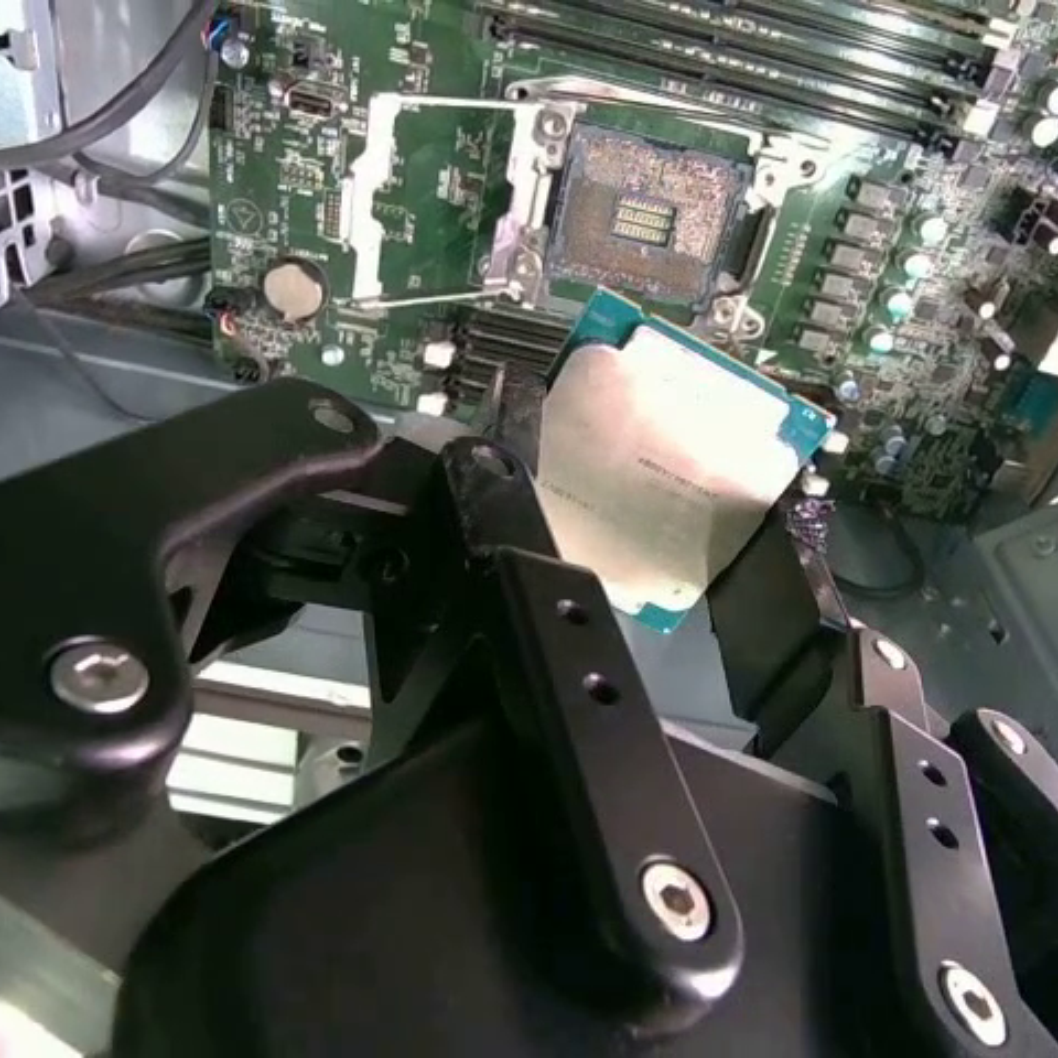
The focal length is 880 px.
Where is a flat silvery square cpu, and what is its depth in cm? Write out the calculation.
Position in the image: (662, 474)
Endpoints: (543, 404), (755, 531)
Span in the image = √((755 − 543)² + (531 − 404)²) = 247 px
Actual span ≈ 4.2 cm
Distance from the camera = focal length × actual span / span in the image = 880 × 4.2 / 247 = 15.0 cm
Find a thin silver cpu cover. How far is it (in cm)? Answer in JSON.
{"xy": [523, 177], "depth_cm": 27.4}
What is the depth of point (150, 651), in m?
0.065
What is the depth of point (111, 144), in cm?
29.5
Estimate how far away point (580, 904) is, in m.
0.060
